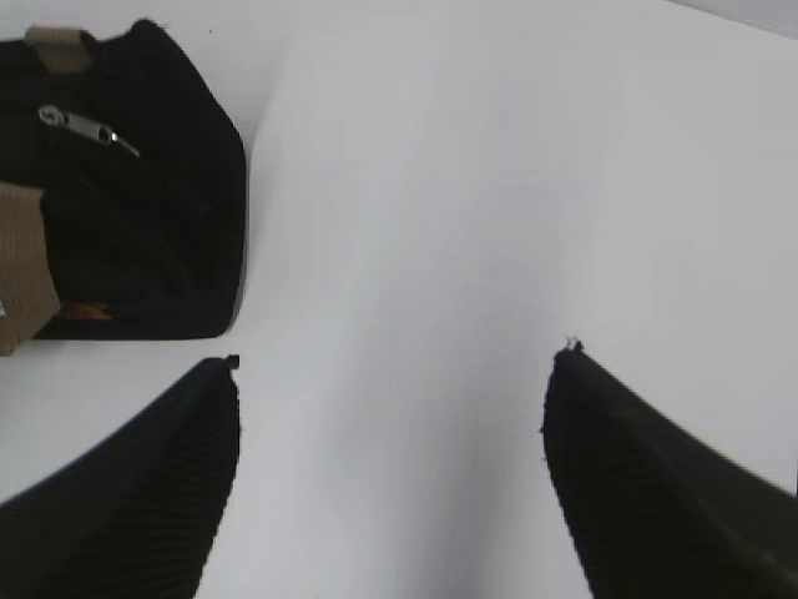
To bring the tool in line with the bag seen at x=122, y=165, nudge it left.
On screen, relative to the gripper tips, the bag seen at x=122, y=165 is higher.
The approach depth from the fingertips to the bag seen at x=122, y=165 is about 22.4 centimeters.
